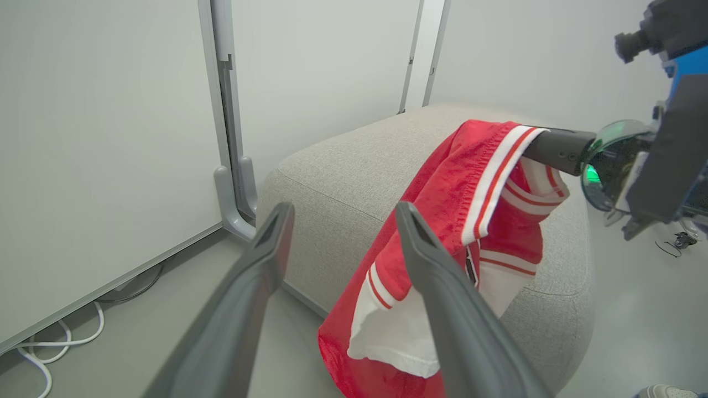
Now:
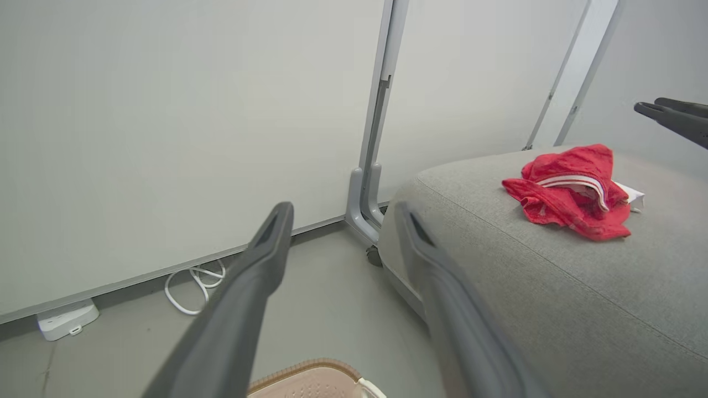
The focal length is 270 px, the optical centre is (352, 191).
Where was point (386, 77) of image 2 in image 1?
[225, 57]
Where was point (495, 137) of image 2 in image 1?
[370, 107]
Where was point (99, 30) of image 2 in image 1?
out of view
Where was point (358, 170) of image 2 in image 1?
[222, 169]
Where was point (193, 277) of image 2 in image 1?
[26, 356]
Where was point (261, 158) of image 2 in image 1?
[70, 184]
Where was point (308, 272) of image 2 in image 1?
[188, 300]
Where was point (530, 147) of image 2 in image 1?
[403, 111]
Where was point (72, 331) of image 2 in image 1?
out of view
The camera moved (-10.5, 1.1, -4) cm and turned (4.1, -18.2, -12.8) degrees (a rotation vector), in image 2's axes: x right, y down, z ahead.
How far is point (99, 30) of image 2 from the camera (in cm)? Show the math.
Match in image 1: out of view, so can't triangulate
Estimated depth ≈ 36.5 cm
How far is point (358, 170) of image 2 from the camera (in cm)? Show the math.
Match in image 1: (222, 169)
Lens distortion: small
Without the rotation = (222, 169) rotated by (-4.1, 18.2, 12.8) degrees = (321, 173)
Disparity in x = 321 − 358 = -37 px
Pixels from centre = 321 − 352 = -31 px
Depth = (focal length × move right − pixels from centre × move ahead) / disparity = (270 × (-10.5) − (-31) × (-4)) / (-37) = (-2835 − 124) / (-37) = -2959 / (-37) = 80.0 cm
